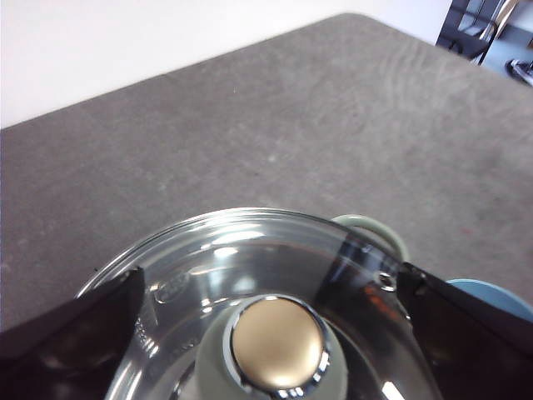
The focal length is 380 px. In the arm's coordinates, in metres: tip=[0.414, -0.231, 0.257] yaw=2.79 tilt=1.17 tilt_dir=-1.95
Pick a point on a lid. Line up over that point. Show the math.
Lid: pixel (217, 260)
Going straight down, the gripper lands at: (267, 337)
Offset right in the picture ≈ -0.033 m
Offset up in the picture ≈ 0.087 m
Picture right, in the arm's axes = (cos(yaw), sin(yaw)) = (cos(2.79), sin(2.79)) = (-0.939, 0.344)
Picture up, in the arm's axes = (-sin(yaw), cos(yaw)) = (-0.344, -0.939)
Move = offset right · picture right + offset up · picture up = -0.033 · (-0.939, 0.344) + 0.087 · (-0.344, -0.939) = (0.001, -0.093) m
Goal = tip + move = (0.414, -0.231) + (0.001, -0.093) = (0.415, -0.324) m
Distance to move = √(0.001² + (-0.093)²) = 0.093 m
Lined up to begin with (within 0.02 m)? 0.093 ≥ 0.02, so no
